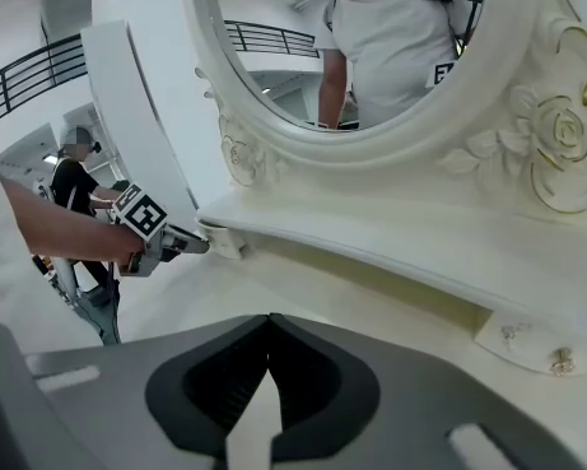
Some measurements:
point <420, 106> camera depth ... 17.2 cm
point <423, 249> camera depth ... 18.5 cm
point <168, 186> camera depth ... 93.0 cm
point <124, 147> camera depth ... 71.4 cm
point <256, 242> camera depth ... 43.6 cm
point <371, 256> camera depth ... 20.6 cm
